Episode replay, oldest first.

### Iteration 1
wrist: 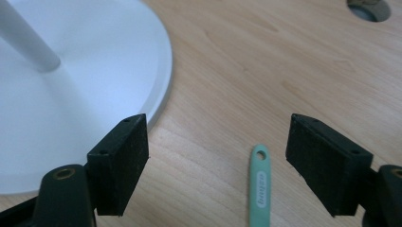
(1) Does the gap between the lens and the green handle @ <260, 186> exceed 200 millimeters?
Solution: no
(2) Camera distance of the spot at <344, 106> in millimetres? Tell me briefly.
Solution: 177 millimeters.
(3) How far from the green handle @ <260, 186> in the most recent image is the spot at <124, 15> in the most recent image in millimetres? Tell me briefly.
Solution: About 192 millimeters, straight-line.
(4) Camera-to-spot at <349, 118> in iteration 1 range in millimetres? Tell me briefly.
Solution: About 173 millimeters from the camera.

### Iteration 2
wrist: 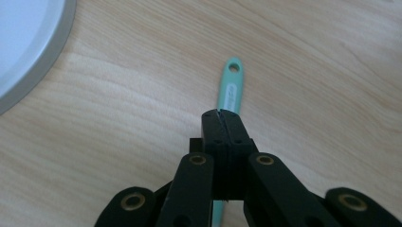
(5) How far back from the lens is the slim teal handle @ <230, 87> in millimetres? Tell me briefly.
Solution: Approximately 136 millimeters.
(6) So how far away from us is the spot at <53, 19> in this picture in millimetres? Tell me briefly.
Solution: I'd say 137 millimeters.

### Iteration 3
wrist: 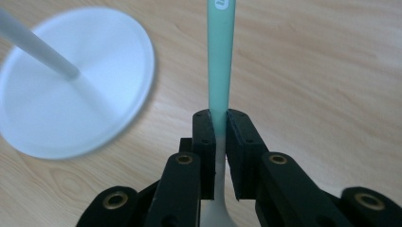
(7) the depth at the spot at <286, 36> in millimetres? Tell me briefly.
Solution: Close to 243 millimeters.

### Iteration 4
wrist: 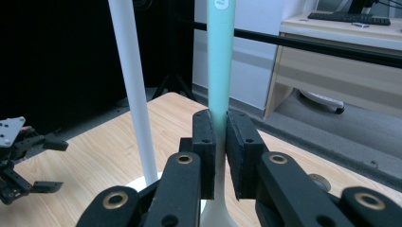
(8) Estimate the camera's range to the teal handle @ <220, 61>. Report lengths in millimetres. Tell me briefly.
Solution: The teal handle @ <220, 61> sits about 87 millimeters away.
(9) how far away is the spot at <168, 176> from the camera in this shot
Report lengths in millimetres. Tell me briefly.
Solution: Around 61 millimeters.

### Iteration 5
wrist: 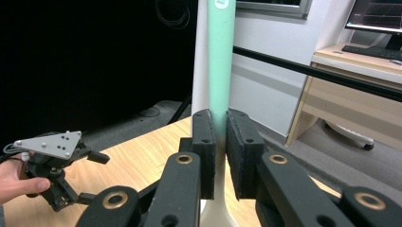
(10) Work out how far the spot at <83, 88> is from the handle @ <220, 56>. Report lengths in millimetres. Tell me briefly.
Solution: I get 1486 millimeters.
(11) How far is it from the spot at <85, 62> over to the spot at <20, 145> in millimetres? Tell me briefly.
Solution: Around 1160 millimeters, point to point.
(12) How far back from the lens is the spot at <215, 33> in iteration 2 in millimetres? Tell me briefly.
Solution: Close to 151 millimeters.
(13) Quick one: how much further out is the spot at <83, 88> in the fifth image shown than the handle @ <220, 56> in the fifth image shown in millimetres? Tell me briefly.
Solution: 1260 millimeters behind.
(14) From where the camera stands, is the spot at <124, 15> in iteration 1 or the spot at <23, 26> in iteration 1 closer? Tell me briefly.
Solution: The spot at <23, 26> in iteration 1, I think.
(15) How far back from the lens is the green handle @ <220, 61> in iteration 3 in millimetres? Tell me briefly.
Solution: 86 millimeters.
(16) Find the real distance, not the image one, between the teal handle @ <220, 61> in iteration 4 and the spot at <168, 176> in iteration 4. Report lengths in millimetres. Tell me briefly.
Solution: Best guess: 52 millimeters.
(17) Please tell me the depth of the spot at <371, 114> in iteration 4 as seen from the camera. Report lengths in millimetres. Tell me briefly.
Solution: It's about 1609 millimeters away.
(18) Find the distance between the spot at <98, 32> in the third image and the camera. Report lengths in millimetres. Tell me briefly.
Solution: Roughly 264 millimeters.
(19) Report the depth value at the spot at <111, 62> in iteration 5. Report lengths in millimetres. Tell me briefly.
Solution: Estimated at 1389 millimeters.
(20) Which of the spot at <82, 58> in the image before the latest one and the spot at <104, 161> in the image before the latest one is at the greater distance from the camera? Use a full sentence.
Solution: The more distant is the spot at <82, 58> in the image before the latest one.
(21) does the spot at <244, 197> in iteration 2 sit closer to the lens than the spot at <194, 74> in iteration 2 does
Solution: yes
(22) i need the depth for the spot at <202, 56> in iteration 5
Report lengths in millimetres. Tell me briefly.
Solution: Maybe 183 millimeters.
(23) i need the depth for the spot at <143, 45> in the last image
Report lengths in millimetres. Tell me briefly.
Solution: Roughly 1493 millimeters.
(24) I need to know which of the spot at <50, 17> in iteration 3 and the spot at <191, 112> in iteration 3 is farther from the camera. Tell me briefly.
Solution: The spot at <50, 17> in iteration 3.
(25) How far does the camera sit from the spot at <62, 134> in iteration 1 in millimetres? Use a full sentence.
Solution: The camera is 150 millimeters from the spot at <62, 134> in iteration 1.
